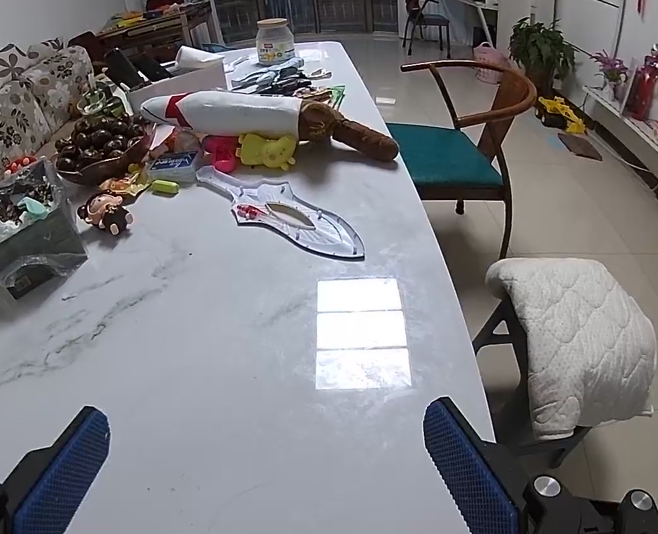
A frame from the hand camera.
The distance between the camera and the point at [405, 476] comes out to 0.31 meters.
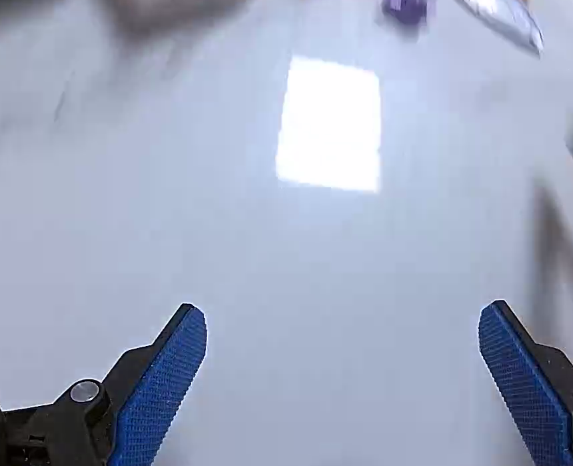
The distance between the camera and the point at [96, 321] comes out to 0.16 meters.
